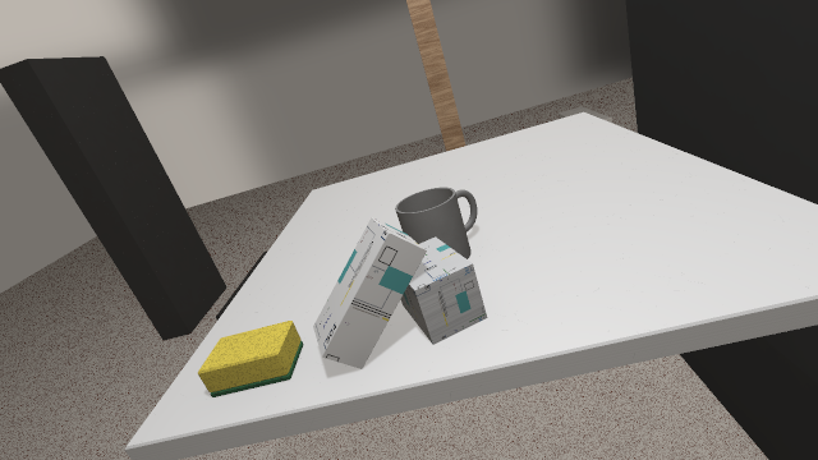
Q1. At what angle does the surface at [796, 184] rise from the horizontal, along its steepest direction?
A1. 90 deg

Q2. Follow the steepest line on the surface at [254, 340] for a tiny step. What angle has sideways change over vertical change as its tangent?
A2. 90 deg

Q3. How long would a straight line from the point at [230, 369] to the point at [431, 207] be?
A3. 12.5 inches

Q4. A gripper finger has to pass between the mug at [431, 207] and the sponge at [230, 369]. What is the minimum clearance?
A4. 6.8 inches

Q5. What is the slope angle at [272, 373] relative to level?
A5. 89 deg

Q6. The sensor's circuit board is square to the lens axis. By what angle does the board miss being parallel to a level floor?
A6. 68 deg

